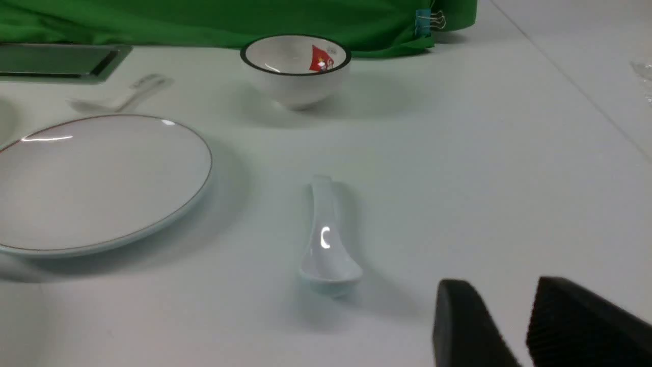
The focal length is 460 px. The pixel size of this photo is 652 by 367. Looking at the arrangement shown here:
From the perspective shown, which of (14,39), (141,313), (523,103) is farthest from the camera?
(14,39)

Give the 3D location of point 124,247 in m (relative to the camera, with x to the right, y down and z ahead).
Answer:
(-0.145, 0.038, 0.319)

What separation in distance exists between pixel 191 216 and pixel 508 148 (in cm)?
30.2

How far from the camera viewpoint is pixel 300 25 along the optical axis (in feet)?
2.009

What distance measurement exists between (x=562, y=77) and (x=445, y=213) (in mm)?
349

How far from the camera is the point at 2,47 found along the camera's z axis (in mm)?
585

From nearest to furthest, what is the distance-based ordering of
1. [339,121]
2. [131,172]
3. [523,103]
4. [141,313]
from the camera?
[141,313] → [131,172] → [339,121] → [523,103]

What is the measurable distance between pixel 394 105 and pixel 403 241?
0.726 ft

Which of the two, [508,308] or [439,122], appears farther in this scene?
[439,122]

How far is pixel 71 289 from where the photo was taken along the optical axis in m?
0.289

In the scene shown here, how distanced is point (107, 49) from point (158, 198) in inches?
13.51

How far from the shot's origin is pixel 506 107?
0.523 meters

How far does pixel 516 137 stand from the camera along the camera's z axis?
1.539 feet

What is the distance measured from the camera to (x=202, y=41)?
616mm

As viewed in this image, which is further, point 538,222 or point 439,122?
point 439,122

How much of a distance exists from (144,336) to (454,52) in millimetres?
554

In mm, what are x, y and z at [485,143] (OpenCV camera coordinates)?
(148, -48, 457)

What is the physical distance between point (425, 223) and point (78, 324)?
241 mm

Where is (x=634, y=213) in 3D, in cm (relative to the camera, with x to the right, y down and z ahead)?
(24.4, 1.7, 37.9)

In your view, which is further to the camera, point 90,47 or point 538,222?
point 90,47

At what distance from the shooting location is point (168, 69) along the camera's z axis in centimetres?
56.3

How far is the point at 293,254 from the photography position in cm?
32.2

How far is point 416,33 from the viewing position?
62.9cm
